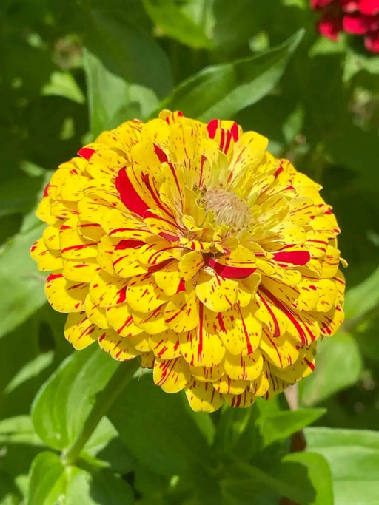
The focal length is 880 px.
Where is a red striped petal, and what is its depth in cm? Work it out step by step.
Pixel: (129, 194)
Edge pixels: (118, 172), (142, 217)
Span in the image = sqrt((142 - 118)^2 + (217 - 172)^2) = 51 px
Real span: about 1.3 cm
Distance from the camera = focal length * real span / span in the image = 880 * 1.3 / 51 = 22.4 cm
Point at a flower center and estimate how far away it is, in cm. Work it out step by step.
Pixel: (227, 208)
Edge pixels: (205, 193), (249, 222)
Span in the image = sqrt((249 - 205)^2 + (222 - 193)^2) = 53 px
Real span: about 1.5 cm
Distance from the camera = focal length * real span / span in the image = 880 * 1.5 / 53 = 24.9 cm
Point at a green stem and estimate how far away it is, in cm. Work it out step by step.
Pixel: (101, 407)
Edge pixels: (64, 463), (134, 358)
Span in the image = sqrt((134 - 64)^2 + (463 - 358)^2) = 126 px
Real span: about 3.6 cm
Distance from the camera = focal length * real span / span in the image = 880 * 3.6 / 126 = 25.1 cm
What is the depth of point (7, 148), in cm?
37.5
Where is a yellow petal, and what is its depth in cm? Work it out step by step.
Pixel: (203, 341)
Edge pixels: (201, 365), (205, 307)
Span in the image = sqrt((205 - 201)^2 + (365 - 307)^2) = 58 px
Real span: about 1.4 cm
Distance from the camera = focal length * real span / span in the image = 880 * 1.4 / 58 = 21.2 cm
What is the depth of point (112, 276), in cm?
22.0
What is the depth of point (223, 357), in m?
0.215
